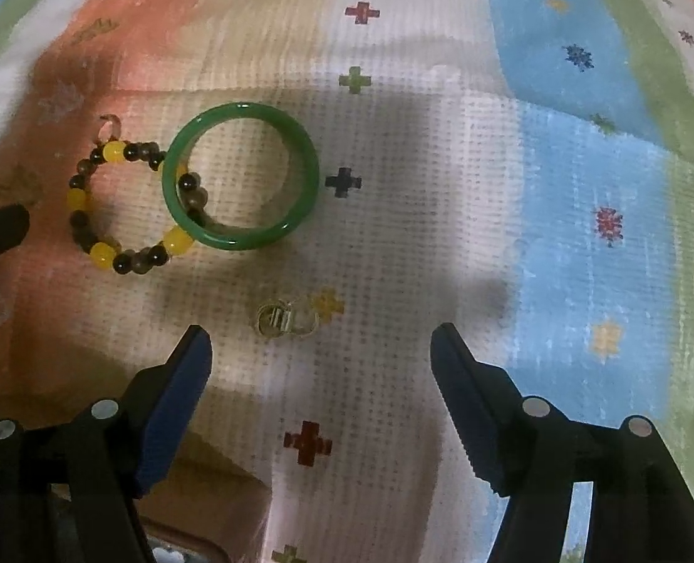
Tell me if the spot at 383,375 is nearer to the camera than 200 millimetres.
Yep

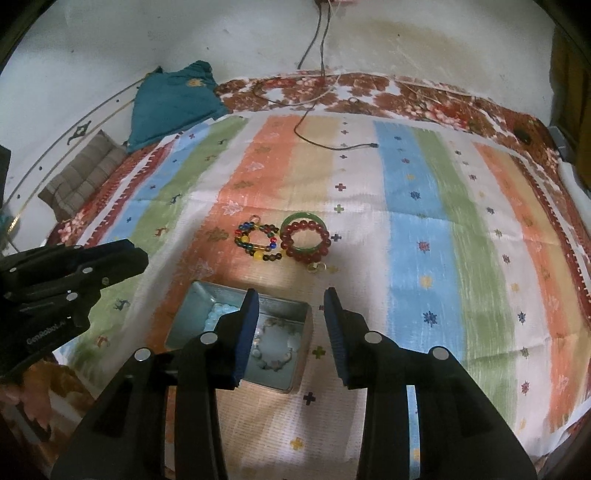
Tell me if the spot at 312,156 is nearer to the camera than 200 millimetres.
Nope

